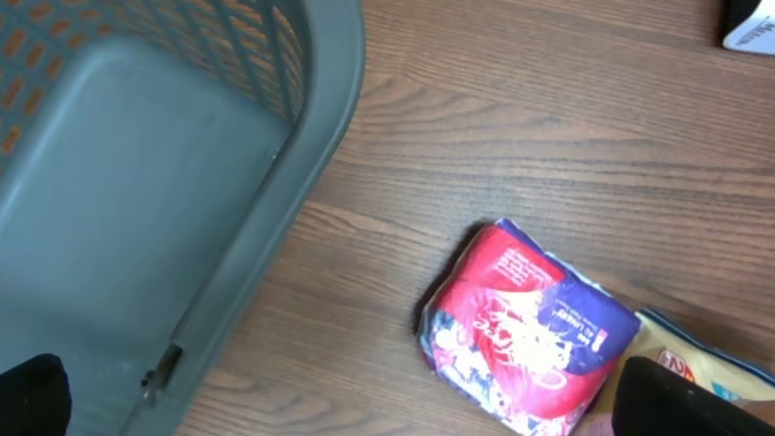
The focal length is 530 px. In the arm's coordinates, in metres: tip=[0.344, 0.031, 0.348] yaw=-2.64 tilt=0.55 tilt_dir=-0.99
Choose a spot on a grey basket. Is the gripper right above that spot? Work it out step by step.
Grey basket: pixel (89, 62)
Going straight down, the gripper lands at: (350, 278)
Offset right in the picture ≈ -0.227 m
Offset up in the picture ≈ 0.183 m
Picture right, in the arm's axes = (cos(yaw), sin(yaw)) = (cos(-2.64), sin(-2.64)) = (-0.877, -0.481)
Picture up, in the arm's axes = (-sin(yaw), cos(yaw)) = (0.481, -0.877)
Move = offset right · picture right + offset up · picture up = -0.227 · (-0.877, -0.481) + 0.183 · (0.481, -0.877) = (0.287, -0.051) m
Target = tip + move = (0.344, 0.031) + (0.287, -0.051) = (0.631, -0.020) m
Distance to move = √(0.287² + (-0.051)²) = 0.291 m
Lined up (within 0.02 m)? 0.291 ≥ 0.02, so no
